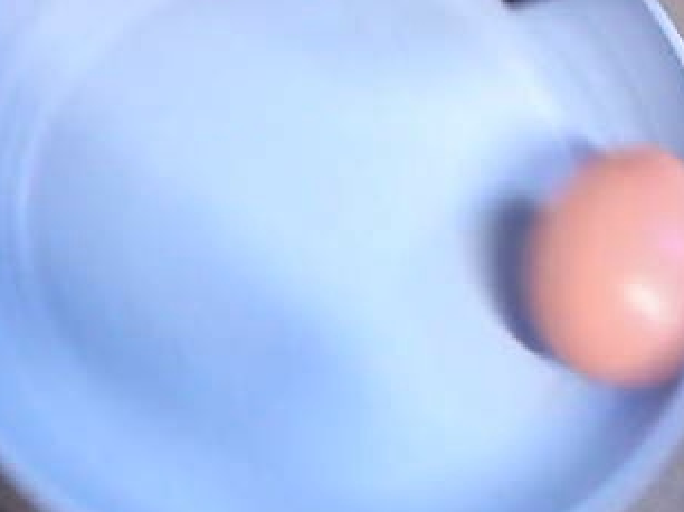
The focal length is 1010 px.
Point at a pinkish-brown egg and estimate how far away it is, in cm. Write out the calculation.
Location: (622, 256)
Edge pixels: (594, 376), (650, 149)
Size in pixels = √((650 - 594)² + (376 - 149)²) = 234 px
True size ≈ 5.6 cm
Distance from the camera = focal length × true size / size in pixels = 1010 × 5.6 / 234 = 24.2 cm
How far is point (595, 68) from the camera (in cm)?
27.0
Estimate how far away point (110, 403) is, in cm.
24.8
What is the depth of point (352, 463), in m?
0.26
